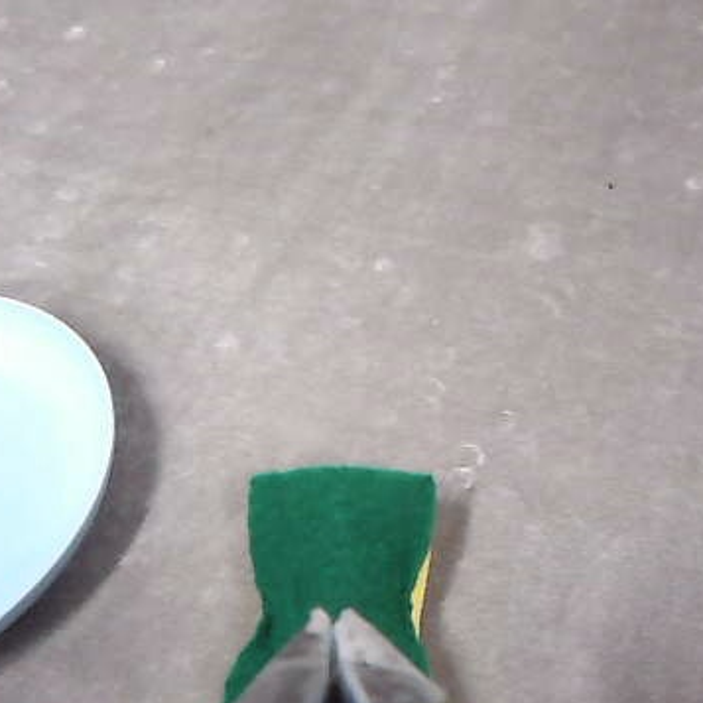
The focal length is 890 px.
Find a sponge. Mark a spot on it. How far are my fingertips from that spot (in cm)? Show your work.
Where the fingertips would meet: pixel (333, 641), depth ≈ 13.4 cm
Sponge: pixel (339, 532), depth ≈ 30.0 cm
Forward = object depth − fingertip depth = 30.0 − 13.4 = 16.6 cm
Right of the fingertips ≈ 0.2 cm
Down from the fingertips ≈ -0.5 cm
Total distance = √(forward² + right² + down²) = √(16.6² + 0.2² + (-0.5)²) = 16.6 cm
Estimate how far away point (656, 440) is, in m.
0.353
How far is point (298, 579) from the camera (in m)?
0.294
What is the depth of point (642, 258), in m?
0.415
